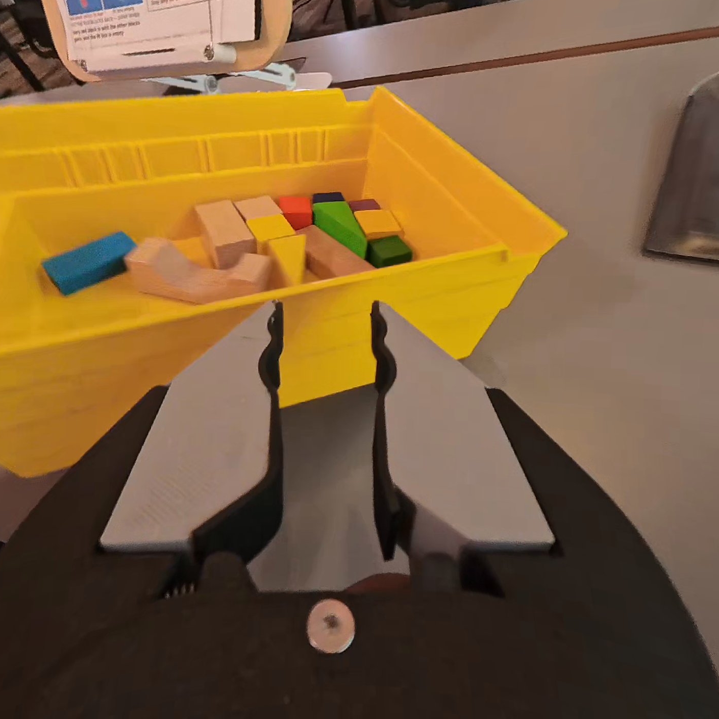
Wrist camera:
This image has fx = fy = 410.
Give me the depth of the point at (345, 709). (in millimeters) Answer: 45 millimeters.
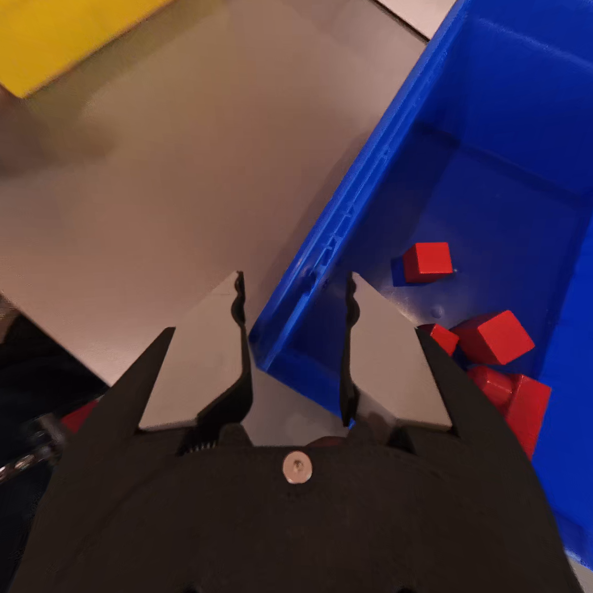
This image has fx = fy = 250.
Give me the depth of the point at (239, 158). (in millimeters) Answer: 239 millimeters.
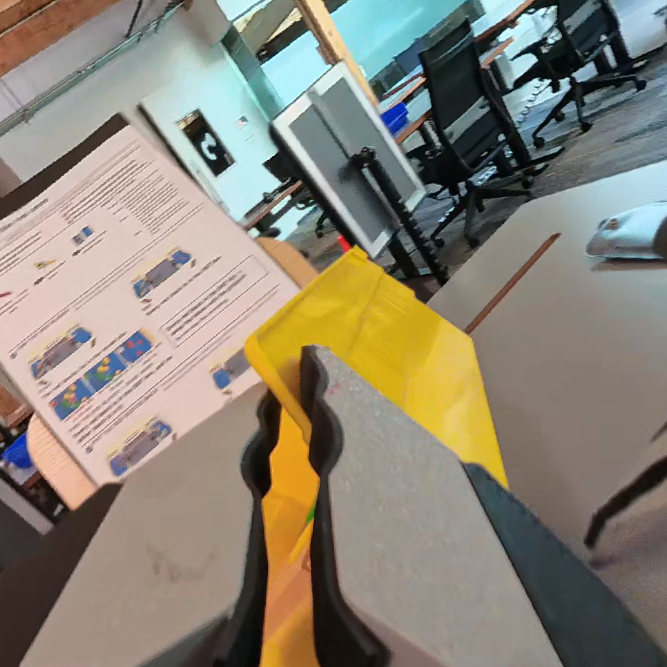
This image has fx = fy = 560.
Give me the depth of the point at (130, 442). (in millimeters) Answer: 521 millimeters.
